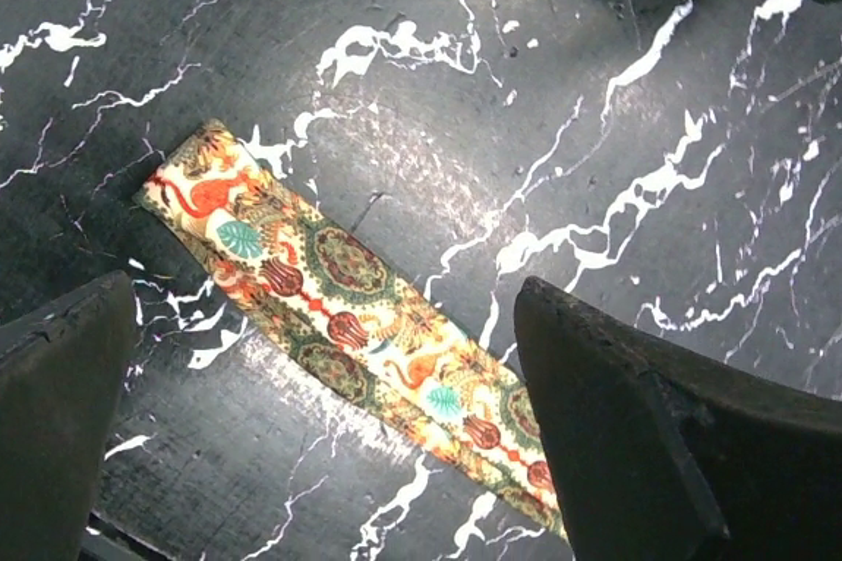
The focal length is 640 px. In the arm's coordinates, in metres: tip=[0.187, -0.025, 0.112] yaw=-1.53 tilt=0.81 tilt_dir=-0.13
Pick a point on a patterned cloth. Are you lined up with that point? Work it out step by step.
Patterned cloth: at (328, 303)
Spot straight below the gripper: (288, 249)
Offset right in the picture ≈ 0.015 m
Offset up in the picture ≈ -0.022 m
Picture right, in the arm's axes = (cos(yaw), sin(yaw)) = (cos(-1.53), sin(-1.53)) = (0.041, -0.999)
Picture up, in the arm's axes = (-sin(yaw), cos(yaw)) = (0.999, 0.041)
Move = offset right × picture right + offset up × picture up = 0.015 × (0.041, -0.999) + (-0.022) × (0.999, 0.041) = (-0.021, -0.016) m
New position = tip + move = (0.187, -0.025) + (-0.021, -0.016) = (0.166, -0.041) m
Length of the move = √((-0.021)² + (-0.016)²) = 0.026 m
Lined up (within 0.02 m)? 0.026 ≥ 0.02, so no
